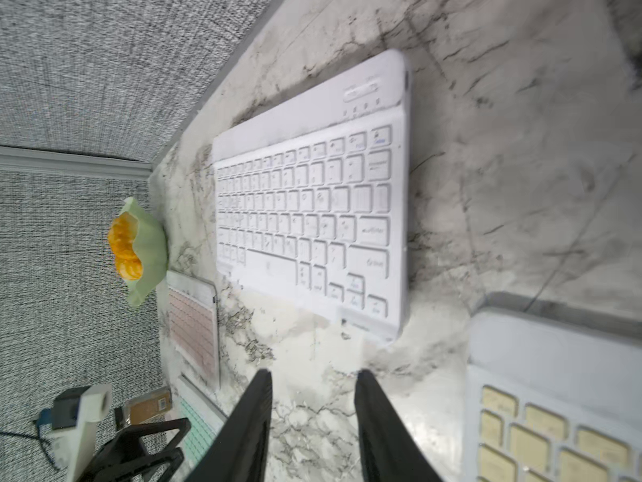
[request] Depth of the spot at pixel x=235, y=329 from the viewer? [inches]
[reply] 14.1in
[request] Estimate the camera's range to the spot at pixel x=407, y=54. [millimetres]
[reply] 160mm
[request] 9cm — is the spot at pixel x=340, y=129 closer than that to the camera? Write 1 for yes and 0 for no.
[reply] 0
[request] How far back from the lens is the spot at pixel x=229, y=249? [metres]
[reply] 0.296m
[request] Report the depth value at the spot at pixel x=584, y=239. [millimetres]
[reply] 112mm
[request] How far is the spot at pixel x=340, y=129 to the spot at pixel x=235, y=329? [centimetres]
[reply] 28.8cm
